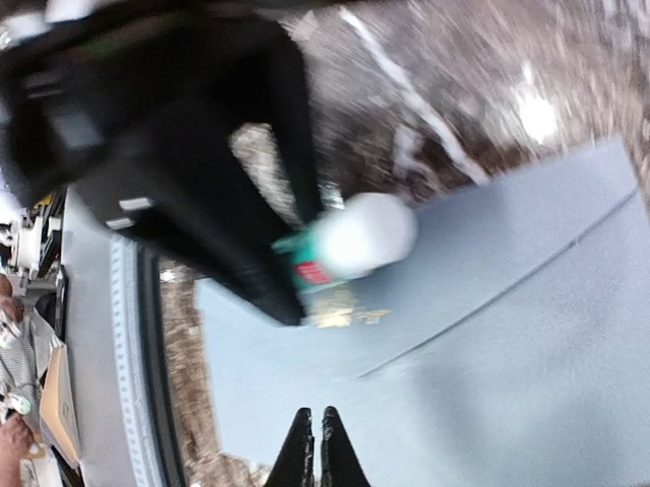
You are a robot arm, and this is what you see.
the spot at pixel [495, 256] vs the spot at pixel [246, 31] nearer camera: The spot at pixel [246, 31].
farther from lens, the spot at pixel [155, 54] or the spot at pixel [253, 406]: The spot at pixel [253, 406].
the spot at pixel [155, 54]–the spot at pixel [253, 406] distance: 16 cm.
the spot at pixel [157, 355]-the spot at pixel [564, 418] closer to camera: The spot at pixel [564, 418].
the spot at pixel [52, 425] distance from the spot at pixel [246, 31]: 63 cm.
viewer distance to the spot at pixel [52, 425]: 40 cm.
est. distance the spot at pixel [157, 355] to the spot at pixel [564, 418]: 26 cm.
